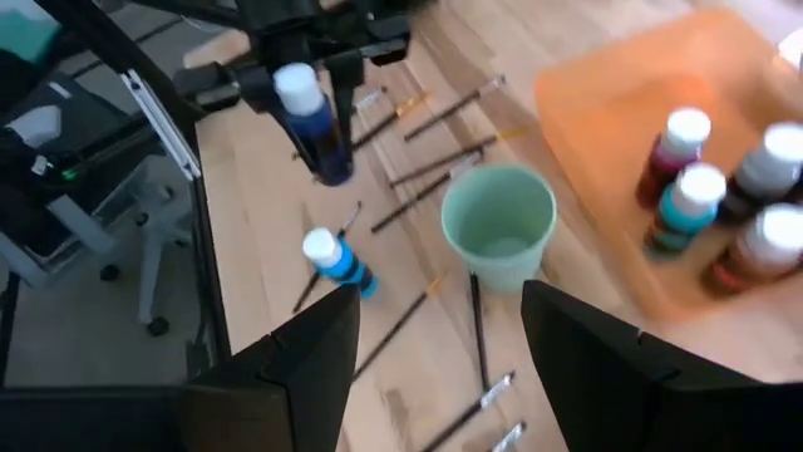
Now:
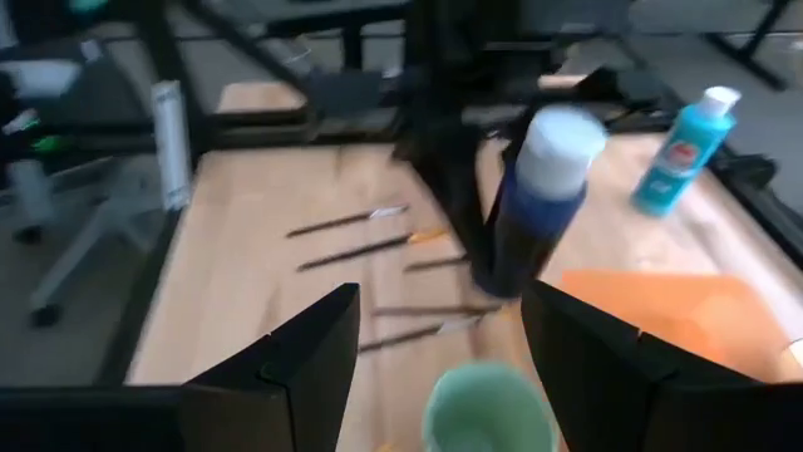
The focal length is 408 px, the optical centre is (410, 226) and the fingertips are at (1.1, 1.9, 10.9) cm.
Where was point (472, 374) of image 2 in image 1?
[474, 183]
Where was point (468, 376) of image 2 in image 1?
[472, 185]
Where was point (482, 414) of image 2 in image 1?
[506, 219]
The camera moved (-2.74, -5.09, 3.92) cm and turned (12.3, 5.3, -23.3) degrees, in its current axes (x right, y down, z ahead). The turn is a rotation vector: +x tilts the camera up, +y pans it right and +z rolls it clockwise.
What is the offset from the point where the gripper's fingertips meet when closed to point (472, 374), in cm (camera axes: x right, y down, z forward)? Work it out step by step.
In image 1: (474, 183)
Lens distortion: small
With the camera's turn undone = (474, 183) rotated by (-12.3, -5.3, 23.3) degrees = (431, 290)
Parallax in y = 290 - 374 = -84 px
Pixels from centre = 290 - 226 = 64 px
Depth = (focal length * move down - pixels from centre * move ahead) / parallax = (408 * (-5.09) - 64 * 3.92) / (-84) = (-2076.72 - 250.88) / (-84) = -2327.6 / (-84) = 27.7 cm
Right of the camera = (x - centre x) * depth / focal length = (472 - 410) * 27.7 / 408 = 4.2 cm
Down from the camera = (y - centre y) * depth / focal length = (374 - 226) * 27.7 / 408 = 10.0 cm
Offset = (right, down, depth) - fingertips = (4.2, 10.0, 27.7) - (1.1, 1.9, 10.9) = (3.1, 8.1, 16.8) cm
Would the fingertips close on that exact spot? no
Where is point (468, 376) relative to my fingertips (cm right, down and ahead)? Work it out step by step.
In image 1: (472, 185)
Lens distortion: small
With the camera's turn undone = (472, 185) rotated by (-12.3, -5.3, 23.3) degrees = (428, 291)
Parallax in y = 291 - 376 = -85 px
Pixels from centre = 291 - 226 = 65 px
Depth = (focal length * move down - pixels from centre * move ahead) / parallax = (408 * (-5.09) - 65 * 3.92) / (-85) = (-2076.72 - 254.8) / (-85) = -2331.52 / (-85) = 27.4 cm
Right of the camera = (x - centre x) * depth / focal length = (468 - 410) * 27.4 / 408 = 3.9 cm
Down from the camera = (y - centre y) * depth / focal length = (376 - 226) * 27.4 / 408 = 10.1 cm
Offset = (right, down, depth) - fingertips = (3.9, 10.1, 27.4) - (1.1, 1.9, 10.9) = (2.8, 8.2, 16.5) cm
Would the fingertips close on that exact spot? no
